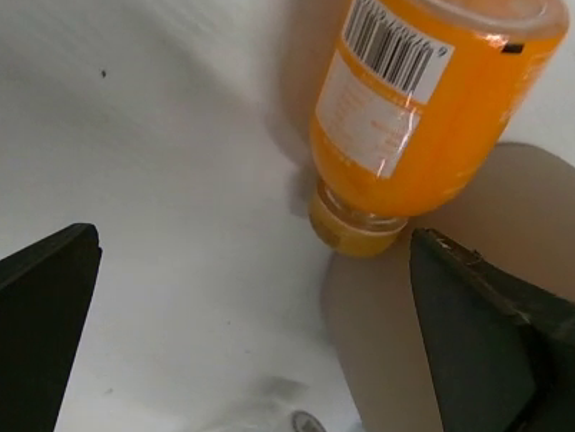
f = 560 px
From the look of it, the spot at (130, 223) is 235 mm from the camera.
The scene depth at the spot at (502, 419) is 93 mm.
From the lens, the spot at (52, 80) is about 188 mm away.
